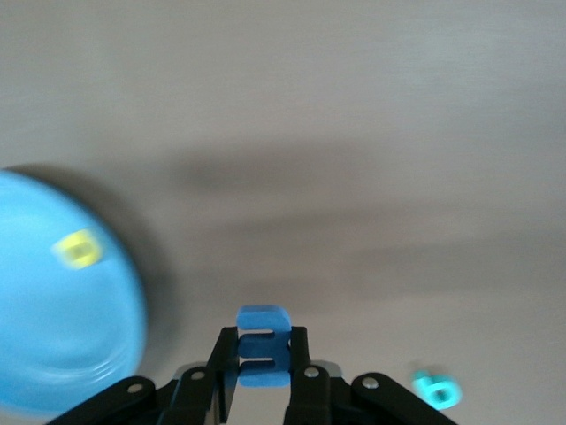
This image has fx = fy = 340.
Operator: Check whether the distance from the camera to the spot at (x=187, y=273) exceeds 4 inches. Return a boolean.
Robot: True
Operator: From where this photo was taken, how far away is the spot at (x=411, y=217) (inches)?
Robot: 8.4 inches, roughly.
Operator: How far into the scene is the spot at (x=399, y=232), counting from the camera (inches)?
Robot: About 8.5 inches.
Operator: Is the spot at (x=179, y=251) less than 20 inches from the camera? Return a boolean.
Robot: True
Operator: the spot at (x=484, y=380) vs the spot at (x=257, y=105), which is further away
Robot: The spot at (x=484, y=380), I'd say.
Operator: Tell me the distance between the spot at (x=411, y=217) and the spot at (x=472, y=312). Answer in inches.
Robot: Roughly 3.1 inches.
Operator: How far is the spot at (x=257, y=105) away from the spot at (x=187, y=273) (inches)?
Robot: Approximately 4.9 inches.
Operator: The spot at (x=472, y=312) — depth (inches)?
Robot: It's roughly 8.9 inches from the lens.
